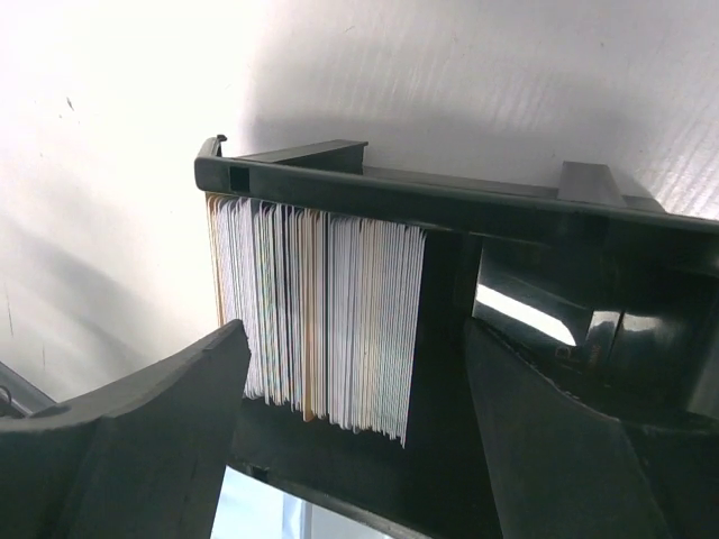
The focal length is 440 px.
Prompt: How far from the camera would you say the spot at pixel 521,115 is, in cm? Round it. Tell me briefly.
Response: Close to 16cm.

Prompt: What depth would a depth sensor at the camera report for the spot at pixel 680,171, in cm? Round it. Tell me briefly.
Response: It's roughly 14cm from the lens.

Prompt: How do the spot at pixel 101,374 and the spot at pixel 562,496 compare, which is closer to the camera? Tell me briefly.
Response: The spot at pixel 562,496 is closer.

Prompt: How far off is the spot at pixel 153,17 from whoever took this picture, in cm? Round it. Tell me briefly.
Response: Around 21cm.

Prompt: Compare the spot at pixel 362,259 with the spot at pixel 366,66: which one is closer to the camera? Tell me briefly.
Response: The spot at pixel 362,259 is closer.

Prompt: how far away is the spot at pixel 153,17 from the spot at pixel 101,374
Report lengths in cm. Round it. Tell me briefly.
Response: Roughly 26cm.

